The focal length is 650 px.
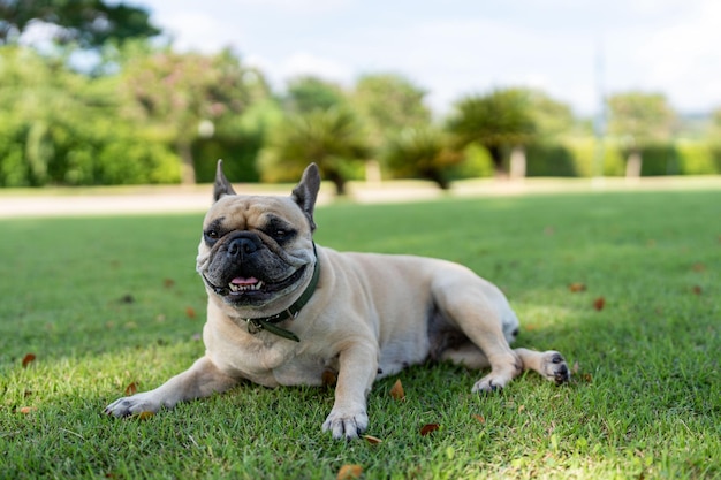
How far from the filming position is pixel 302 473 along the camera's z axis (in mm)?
2156

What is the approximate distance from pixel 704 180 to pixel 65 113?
1221 inches

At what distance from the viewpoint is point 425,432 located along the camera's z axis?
2.50m

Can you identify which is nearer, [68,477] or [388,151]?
[68,477]

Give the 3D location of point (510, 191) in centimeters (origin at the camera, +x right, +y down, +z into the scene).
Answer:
(527, -170, 2262)

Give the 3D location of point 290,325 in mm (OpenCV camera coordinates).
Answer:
(-326, 399, 3021)

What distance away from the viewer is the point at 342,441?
2408mm

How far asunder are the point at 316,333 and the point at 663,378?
66.3 inches

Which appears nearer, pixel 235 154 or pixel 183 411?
pixel 183 411

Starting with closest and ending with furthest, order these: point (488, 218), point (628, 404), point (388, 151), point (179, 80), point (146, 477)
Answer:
point (146, 477)
point (628, 404)
point (488, 218)
point (388, 151)
point (179, 80)

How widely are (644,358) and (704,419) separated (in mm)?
837

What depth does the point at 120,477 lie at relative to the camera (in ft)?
7.14

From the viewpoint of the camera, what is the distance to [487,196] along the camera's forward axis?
17.9 metres

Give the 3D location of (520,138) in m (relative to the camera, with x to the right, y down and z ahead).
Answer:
(6.41, -4.07, 25.94)

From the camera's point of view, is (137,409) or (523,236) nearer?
(137,409)

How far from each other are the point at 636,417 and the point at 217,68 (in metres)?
30.9

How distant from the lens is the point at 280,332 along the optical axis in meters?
2.96

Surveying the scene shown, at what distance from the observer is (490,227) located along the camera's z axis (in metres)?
10.0

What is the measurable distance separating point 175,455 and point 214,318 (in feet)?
3.05

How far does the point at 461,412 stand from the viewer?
2701mm

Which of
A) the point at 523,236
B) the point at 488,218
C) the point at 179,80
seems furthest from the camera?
the point at 179,80

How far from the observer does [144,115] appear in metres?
30.0

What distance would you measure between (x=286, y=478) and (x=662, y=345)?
96.1 inches
